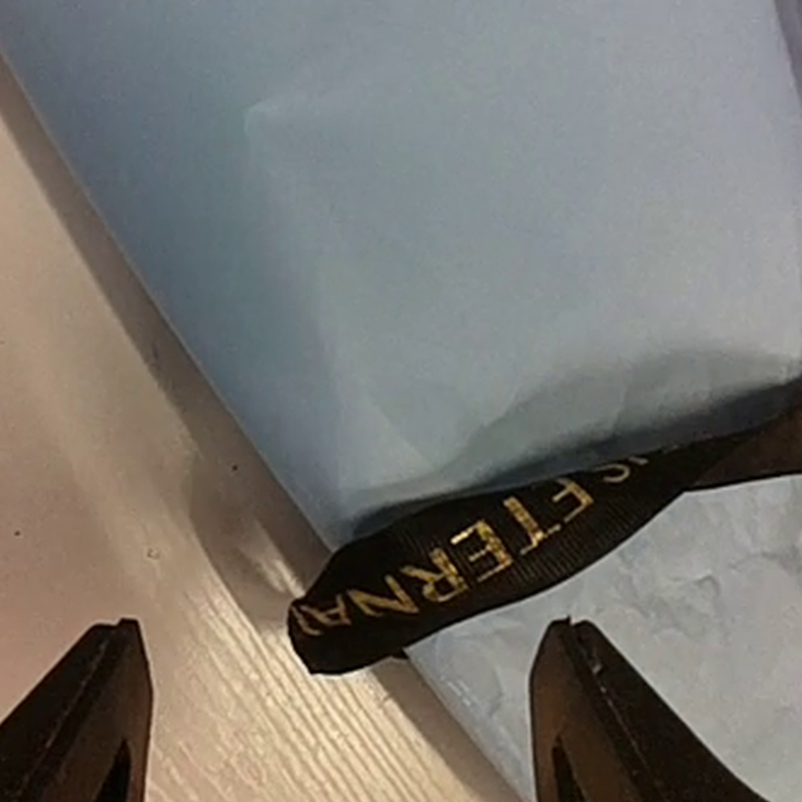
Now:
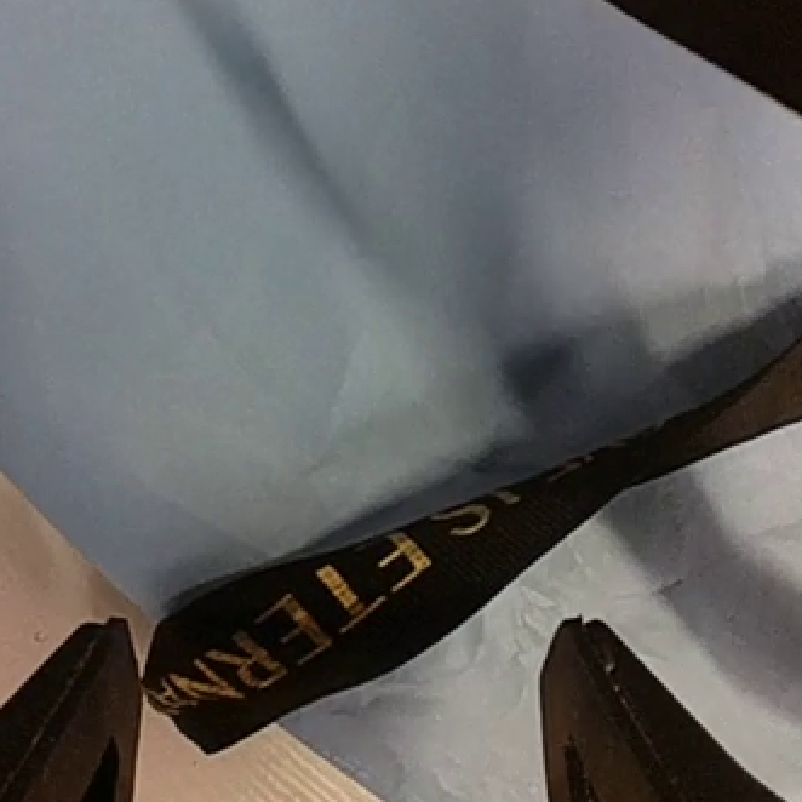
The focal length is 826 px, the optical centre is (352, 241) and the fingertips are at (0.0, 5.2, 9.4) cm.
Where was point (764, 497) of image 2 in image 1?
[767, 523]
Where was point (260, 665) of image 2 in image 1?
[446, 580]
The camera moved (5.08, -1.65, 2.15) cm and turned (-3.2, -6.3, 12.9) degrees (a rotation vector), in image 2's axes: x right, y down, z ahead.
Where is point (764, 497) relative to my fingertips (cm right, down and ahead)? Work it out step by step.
In image 1: (767, 523)
Lens distortion: too large to triangulate
Depth by eye ~ 16.4 cm
Right of the camera ~ 9.3 cm
Down from the camera ~ 5.8 cm
From the fingertips = (right, down, depth) - fingertips = (9.3, 5.8, 16.4) - (0.0, 5.2, 9.4) = (9.3, 0.6, 7.0) cm
Between the fingers? no
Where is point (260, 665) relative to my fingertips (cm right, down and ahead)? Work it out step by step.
In image 1: (446, 580)
Lens distortion: significant, but it mostly cancels in the depth
Corrected for the turn = (446, 580) rotated by (3.2, 6.3, -12.9) degrees = (605, 495)
Disparity in x = 605 - 260 = 345 px
Pixels from centre = 605 - 352 = 253 px
Depth = (focal length * move right - pixels from centre * move ahead) / disparity = (826 * 5.08 - 253 * 2.15) / 345 = (4196.08 - 543.95) / 345 = 3652.13 / 345 = 10.6 cm
Right of the camera ~ -1.3 cm
Down from the camera ~ 6.0 cm
From the fingertips = (right, down, depth) - fingertips = (-1.3, 6.0, 10.6) - (0.0, 5.2, 9.4) = (-1.3, 0.8, 1.2) cm
Between the fingers? maybe
